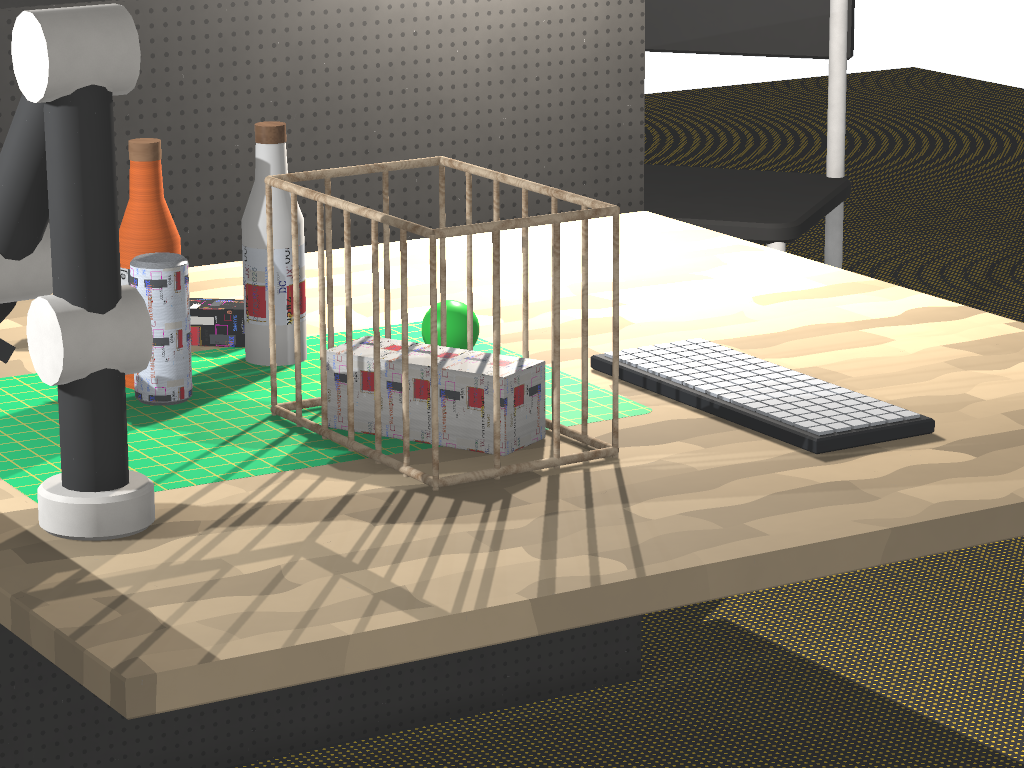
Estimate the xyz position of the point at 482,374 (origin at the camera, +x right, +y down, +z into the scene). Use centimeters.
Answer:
(-2.5, -0.8, 254.2)

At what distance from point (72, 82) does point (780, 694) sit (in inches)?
68.20

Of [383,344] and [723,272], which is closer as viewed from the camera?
[383,344]

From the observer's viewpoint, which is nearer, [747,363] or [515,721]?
[747,363]

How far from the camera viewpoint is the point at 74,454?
232.4 cm

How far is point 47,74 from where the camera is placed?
2228mm

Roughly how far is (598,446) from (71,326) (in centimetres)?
50.8

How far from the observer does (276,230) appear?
2.829 meters

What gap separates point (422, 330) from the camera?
287.4cm

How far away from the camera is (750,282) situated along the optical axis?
3211mm

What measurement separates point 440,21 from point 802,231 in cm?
104.8

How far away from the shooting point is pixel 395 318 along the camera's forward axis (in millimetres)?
3054

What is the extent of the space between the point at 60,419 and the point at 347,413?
0.364 m

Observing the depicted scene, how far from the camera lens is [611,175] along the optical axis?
11.783 ft

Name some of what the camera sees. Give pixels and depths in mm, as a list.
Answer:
- box (455, 395): 2561 mm
- bottle (256, 256): 2838 mm

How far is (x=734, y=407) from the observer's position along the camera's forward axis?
2649mm

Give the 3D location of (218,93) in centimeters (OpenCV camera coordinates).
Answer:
(-32.7, -32.3, 329.7)

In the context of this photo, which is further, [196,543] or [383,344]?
[383,344]
